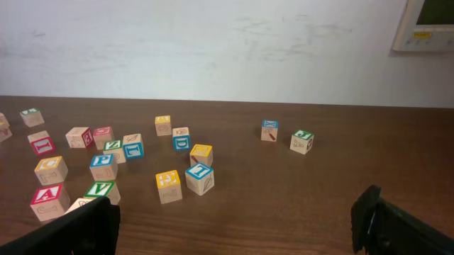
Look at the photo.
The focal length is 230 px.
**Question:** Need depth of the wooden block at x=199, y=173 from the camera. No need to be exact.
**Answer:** Approximately 33 cm.

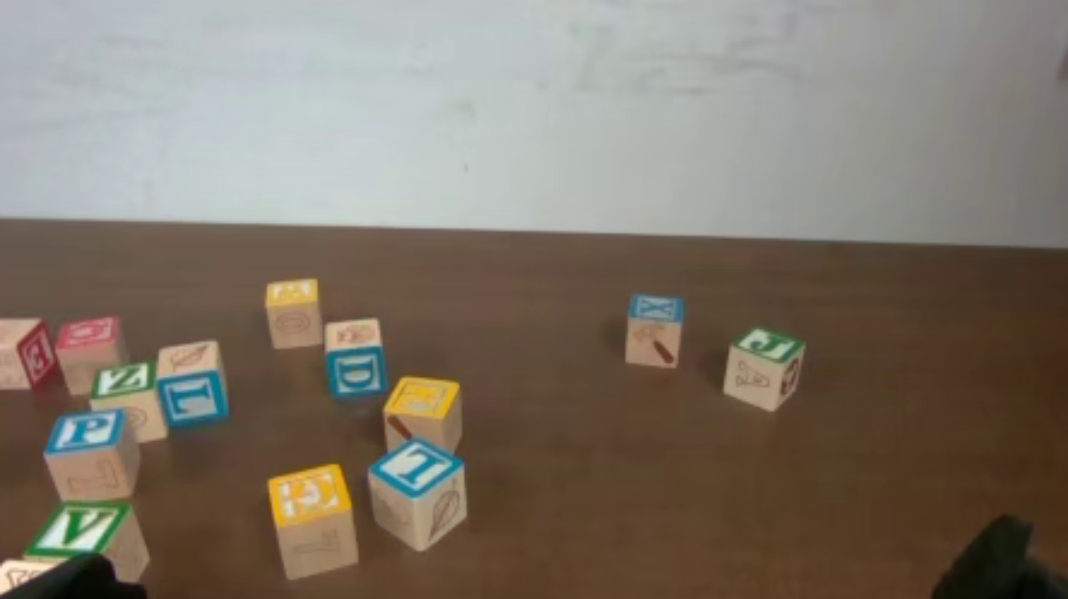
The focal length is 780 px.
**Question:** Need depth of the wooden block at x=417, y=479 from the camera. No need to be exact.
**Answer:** Approximately 33 cm.

